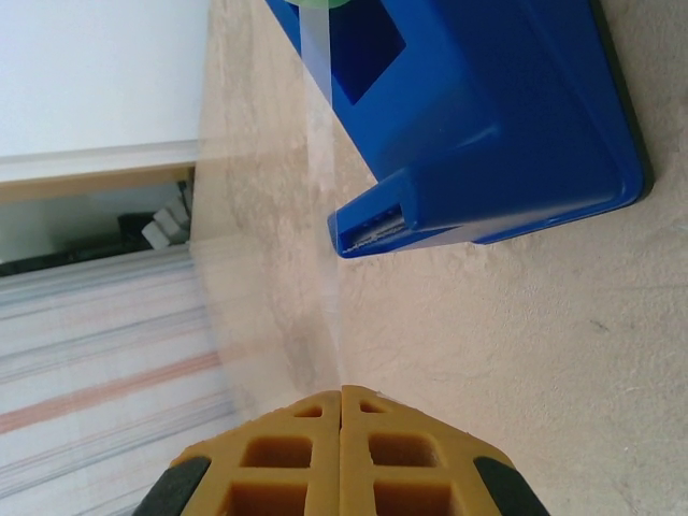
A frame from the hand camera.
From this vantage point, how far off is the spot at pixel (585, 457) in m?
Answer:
approximately 0.141m
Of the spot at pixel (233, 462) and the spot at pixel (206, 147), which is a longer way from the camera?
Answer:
the spot at pixel (206, 147)
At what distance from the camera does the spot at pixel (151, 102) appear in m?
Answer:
approximately 0.603m
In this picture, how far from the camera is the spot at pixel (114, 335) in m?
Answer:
approximately 0.866m
